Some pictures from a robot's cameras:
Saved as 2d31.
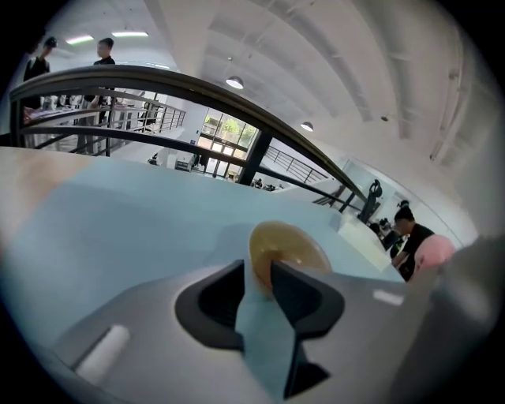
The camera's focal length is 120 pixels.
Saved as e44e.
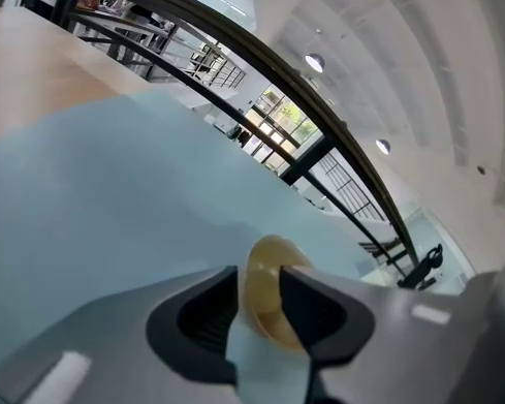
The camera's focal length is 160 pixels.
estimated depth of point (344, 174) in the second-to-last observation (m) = 0.882
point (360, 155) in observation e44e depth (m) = 0.553
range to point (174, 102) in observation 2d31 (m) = 3.776
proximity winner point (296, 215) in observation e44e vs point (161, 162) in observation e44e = point (161, 162) in observation e44e
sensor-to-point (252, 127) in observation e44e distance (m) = 0.553
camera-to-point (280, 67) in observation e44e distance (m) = 0.391
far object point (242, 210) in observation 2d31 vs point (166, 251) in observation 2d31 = point (242, 210) in observation 2d31
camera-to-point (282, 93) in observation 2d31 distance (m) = 4.349
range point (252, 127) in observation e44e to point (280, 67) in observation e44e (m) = 0.234
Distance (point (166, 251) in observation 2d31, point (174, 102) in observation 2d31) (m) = 6.806
